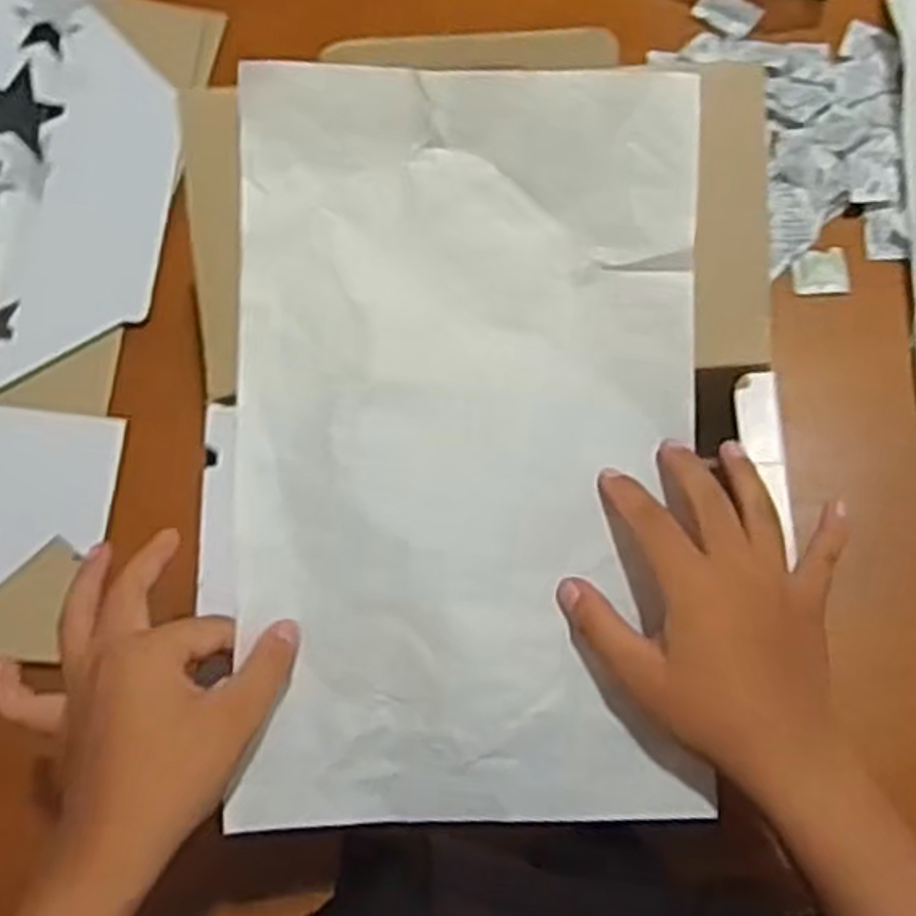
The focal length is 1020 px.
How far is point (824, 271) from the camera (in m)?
0.630
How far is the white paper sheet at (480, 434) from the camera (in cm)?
45.4
